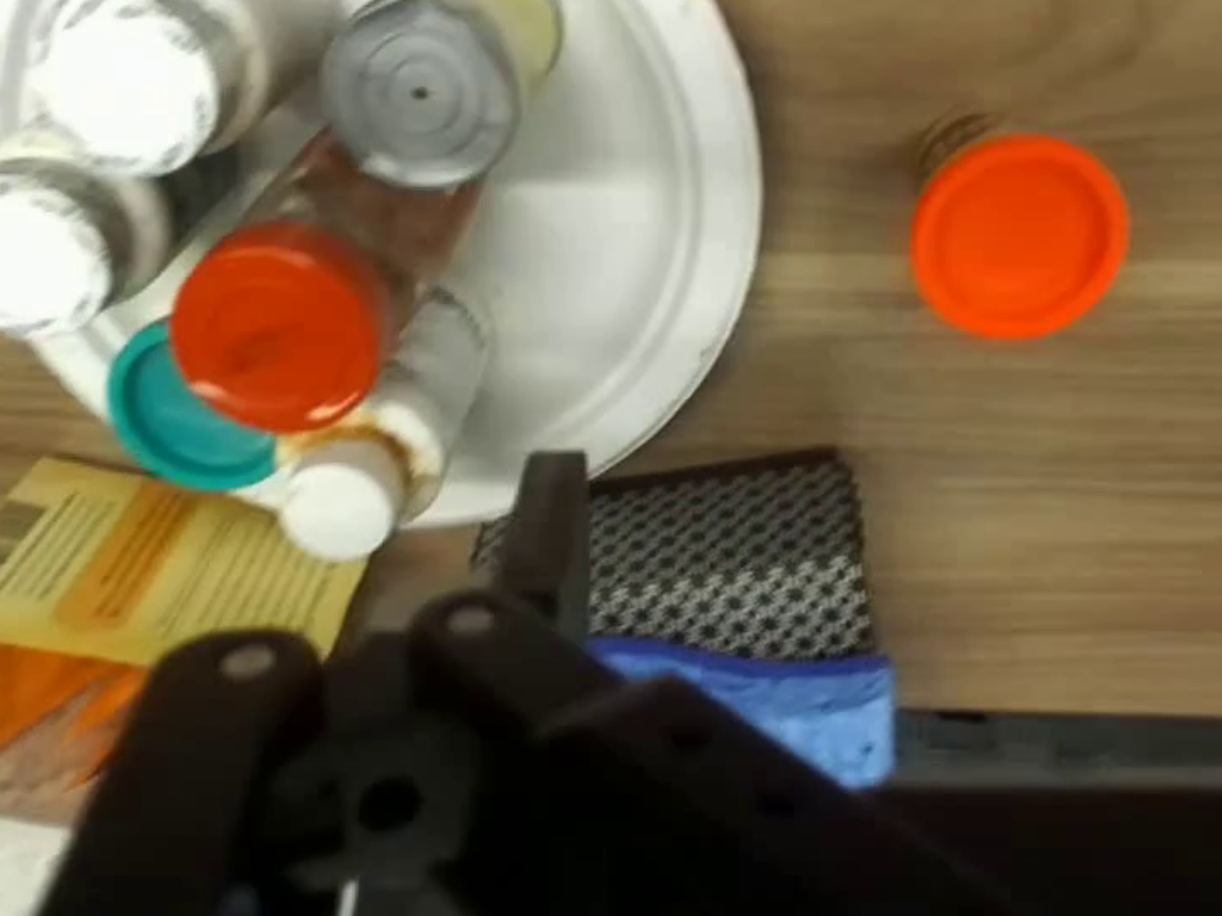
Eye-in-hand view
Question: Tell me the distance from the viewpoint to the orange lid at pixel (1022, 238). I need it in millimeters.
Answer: 302 mm

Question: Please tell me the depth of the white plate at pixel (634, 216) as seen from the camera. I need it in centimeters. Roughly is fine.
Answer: 35 cm

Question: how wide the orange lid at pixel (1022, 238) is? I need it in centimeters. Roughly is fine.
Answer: 5 cm

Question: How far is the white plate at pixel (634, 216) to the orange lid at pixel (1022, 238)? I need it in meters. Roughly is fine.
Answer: 0.11 m

